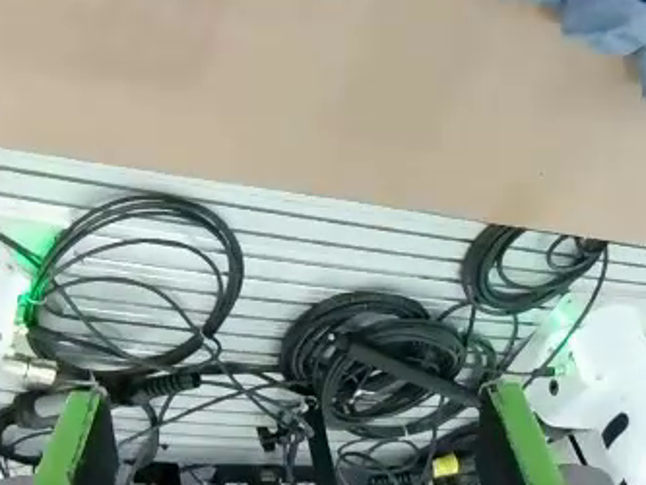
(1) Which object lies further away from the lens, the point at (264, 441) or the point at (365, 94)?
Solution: the point at (264, 441)
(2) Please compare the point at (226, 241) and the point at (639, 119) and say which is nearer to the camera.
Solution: the point at (639, 119)
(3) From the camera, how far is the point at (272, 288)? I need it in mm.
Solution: approx. 743 mm
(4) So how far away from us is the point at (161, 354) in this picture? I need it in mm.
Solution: approx. 768 mm
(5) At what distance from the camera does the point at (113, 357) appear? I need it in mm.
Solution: approx. 746 mm
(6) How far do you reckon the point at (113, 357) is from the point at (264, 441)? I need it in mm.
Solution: approx. 246 mm
